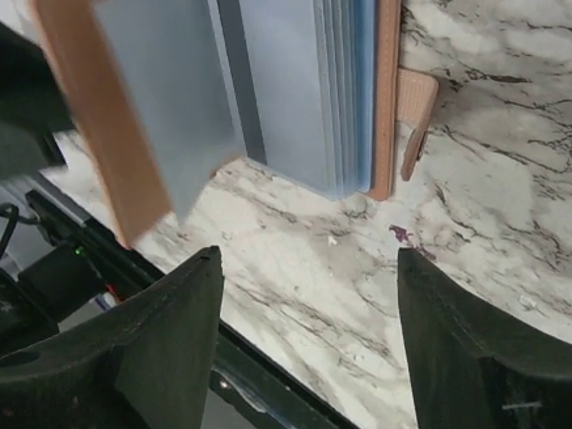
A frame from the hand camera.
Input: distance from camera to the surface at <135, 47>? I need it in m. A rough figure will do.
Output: 0.18
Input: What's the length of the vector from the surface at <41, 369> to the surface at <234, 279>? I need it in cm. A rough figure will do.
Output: 30
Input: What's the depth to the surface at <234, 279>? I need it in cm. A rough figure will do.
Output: 37
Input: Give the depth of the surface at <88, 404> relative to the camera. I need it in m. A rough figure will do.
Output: 0.07
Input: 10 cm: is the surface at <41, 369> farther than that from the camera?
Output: Nope.
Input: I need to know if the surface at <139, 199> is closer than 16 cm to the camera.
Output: Nope.
